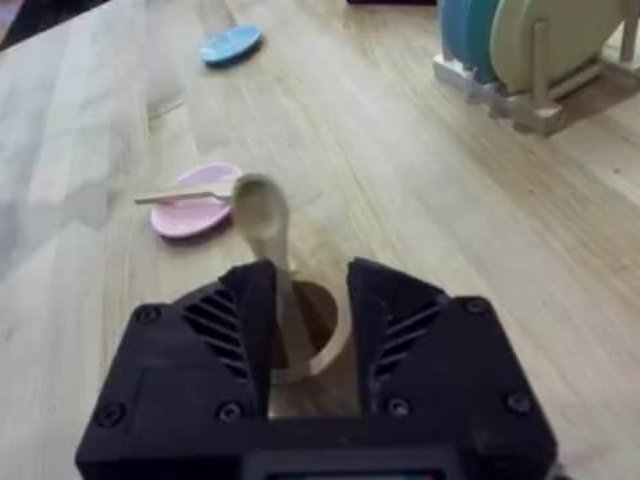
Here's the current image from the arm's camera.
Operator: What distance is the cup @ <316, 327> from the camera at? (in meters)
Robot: approx. 0.230 meters
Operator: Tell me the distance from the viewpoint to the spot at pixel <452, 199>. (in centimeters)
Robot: approx. 30.6 centimeters
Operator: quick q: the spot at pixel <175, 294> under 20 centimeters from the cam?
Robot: no
